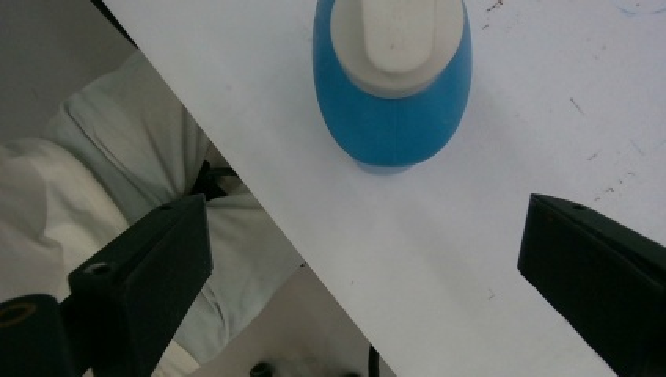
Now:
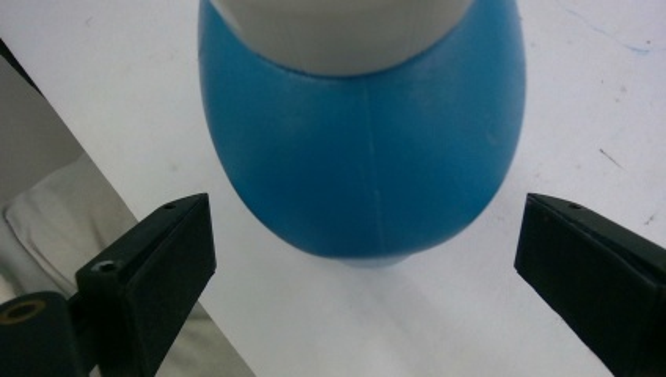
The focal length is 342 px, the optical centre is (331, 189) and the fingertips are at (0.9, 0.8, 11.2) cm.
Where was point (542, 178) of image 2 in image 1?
[520, 118]
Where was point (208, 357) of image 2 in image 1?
[246, 235]
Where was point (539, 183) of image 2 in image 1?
[517, 121]
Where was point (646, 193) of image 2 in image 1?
[596, 136]
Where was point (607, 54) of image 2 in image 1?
[599, 13]
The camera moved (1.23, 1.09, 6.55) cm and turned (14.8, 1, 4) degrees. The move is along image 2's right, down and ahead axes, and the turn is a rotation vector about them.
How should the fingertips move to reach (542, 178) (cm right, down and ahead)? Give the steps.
Match in image 1: (520, 118)
Lens distortion: small
Without the rotation = (520, 118) rotated by (-14.8, -1, -4) degrees = (506, 195)
Disparity in x = 506 − 542 = -36 px
Pixels from centre = 506 − 331 = 175 px
Depth = (focal length × move right − pixels from centre × move ahead) / disparity = (342 × 1.23 − 175 × 6.55) / (-36) = (420.66 − 1146.25) / (-36) = -725.59 / (-36) = 20.2 cm
Right of the camera = (x − centre x) × depth / focal length = (542 − 331) × 20.2 / 342 = 12.5 cm
Down from the camera = (y − centre y) × depth / focal length = (178 − 189) × 20.2 / 342 = -0.6 cm
From the fingertips = (right, down, depth) − fingertips = (12.5, -0.6, 20.2) − (0.9, 0.8, 11.2) = (11.6, -1.4, 9.0) cm
Between the fingers? no
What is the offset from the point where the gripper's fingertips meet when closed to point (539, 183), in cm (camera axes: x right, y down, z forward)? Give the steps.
Match in image 1: (517, 121)
Lens distortion: small
Without the rotation = (517, 121) rotated by (-14.8, -1, -4) degrees = (503, 198)
Disparity in x = 503 − 539 = -36 px
Pixels from centre = 503 − 331 = 172 px
Depth = (focal length × move right − pixels from centre × move ahead) / disparity = (342 × 1.23 − 172 × 6.55) / (-36) = (420.66 − 1126.6) / (-36) = -705.94 / (-36) = 19.6 cm
Right of the camera = (x − centre x) × depth / focal length = (539 − 331) × 19.6 / 342 = 11.9 cm
Down from the camera = (y − centre y) × depth / focal length = (183 − 189) × 19.6 / 342 = -0.3 cm
From the fingertips = (right, down, depth) − fingertips = (11.9, -0.3, 19.6) − (0.9, 0.8, 11.2) = (11.0, -1.1, 8.4) cm
Between the fingers? no
